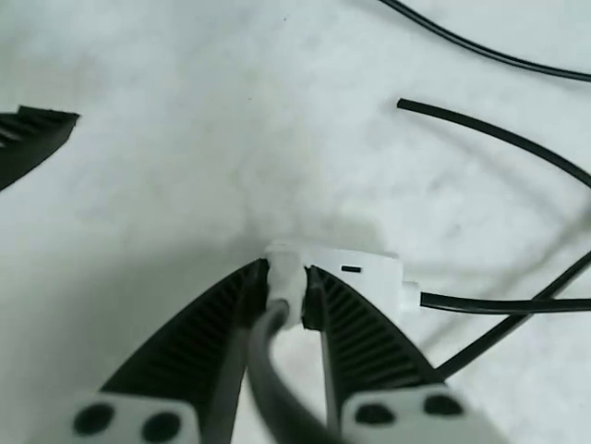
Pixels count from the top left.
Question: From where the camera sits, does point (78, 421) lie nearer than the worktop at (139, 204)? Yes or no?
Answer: Yes

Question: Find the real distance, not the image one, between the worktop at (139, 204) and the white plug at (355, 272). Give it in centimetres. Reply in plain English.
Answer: The 3D distance between the worktop at (139, 204) and the white plug at (355, 272) comes to 8.5 centimetres.

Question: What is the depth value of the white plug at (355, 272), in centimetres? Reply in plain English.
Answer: The z-distance from the camera to the white plug at (355, 272) is 14.6 centimetres.

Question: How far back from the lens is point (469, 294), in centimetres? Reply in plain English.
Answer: The camera is separated from point (469, 294) by 16.6 centimetres.

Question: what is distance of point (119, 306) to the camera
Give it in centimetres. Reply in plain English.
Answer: The camera is separated from point (119, 306) by 15.6 centimetres.

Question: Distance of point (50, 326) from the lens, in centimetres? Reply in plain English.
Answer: The camera's distance to point (50, 326) comes out to 15.4 centimetres.

